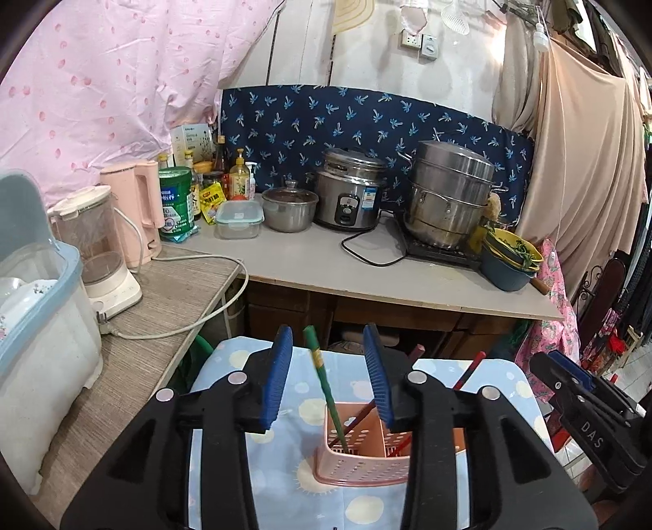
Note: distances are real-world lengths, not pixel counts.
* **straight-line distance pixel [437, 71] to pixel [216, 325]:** 1.35 metres
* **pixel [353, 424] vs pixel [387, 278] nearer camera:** Pixel [353, 424]
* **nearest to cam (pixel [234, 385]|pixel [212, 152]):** Pixel [234, 385]
